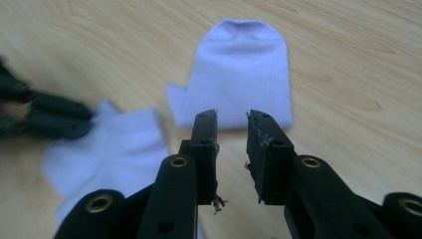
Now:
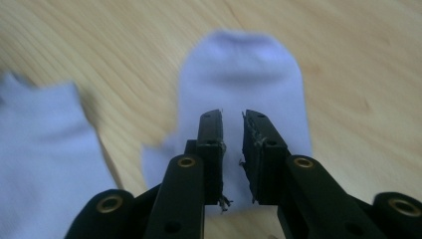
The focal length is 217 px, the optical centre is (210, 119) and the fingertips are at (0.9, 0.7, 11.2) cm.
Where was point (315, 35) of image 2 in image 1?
[324, 51]
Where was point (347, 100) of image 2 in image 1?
[359, 102]
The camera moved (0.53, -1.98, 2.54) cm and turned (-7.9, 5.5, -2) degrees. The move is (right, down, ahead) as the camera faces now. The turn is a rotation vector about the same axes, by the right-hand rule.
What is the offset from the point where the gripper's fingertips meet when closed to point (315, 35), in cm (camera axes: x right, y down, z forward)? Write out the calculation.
Same point in image 1: (324, 51)
Lens distortion: small
With the camera's turn undone = (324, 51) rotated by (7.9, -5.5, 2) degrees = (307, 24)
Disparity in y = 24 - 35 = -11 px
Pixels from centre = 24 - 119 = -95 px
Depth = (focal length * move down - pixels from centre * move ahead) / disparity = (217 * (-1.98) - (-95) * 2.54) / (-11) = (-429.66 - (-241.3)) / (-11) = -188.36 / (-11) = 17.1 cm
Right of the camera = (x - centre x) * depth / focal length = (315 - 210) * 17.1 / 217 = 8.3 cm
Down from the camera = (y - centre y) * depth / focal length = (35 - 119) * 17.1 / 217 = -6.6 cm
From the fingertips = (right, down, depth) - fingertips = (8.3, -6.6, 17.1) - (0.9, 0.7, 11.2) = (7.4, -7.3, 5.9) cm
Between the fingers? no
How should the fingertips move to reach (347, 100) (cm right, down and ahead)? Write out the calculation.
Same point in image 1: (359, 102)
Lens distortion: small
With the camera's turn undone = (359, 102) rotated by (7.9, -5.5, 2) degrees = (333, 78)
Disparity in y = 78 - 100 = -22 px
Pixels from centre = 78 - 119 = -41 px
Depth = (focal length * move down - pixels from centre * move ahead) / disparity = (217 * (-1.98) - (-41) * 2.54) / (-22) = (-429.66 - (-104.14)) / (-22) = -325.52 / (-22) = 14.8 cm
Right of the camera = (x - centre x) * depth / focal length = (347 - 210) * 14.8 / 217 = 9.3 cm
Down from the camera = (y - centre y) * depth / focal length = (100 - 119) * 14.8 / 217 = -1.3 cm
From the fingertips = (right, down, depth) - fingertips = (9.3, -1.3, 14.8) - (0.9, 0.7, 11.2) = (8.4, -2.0, 3.6) cm
Between the fingers? no
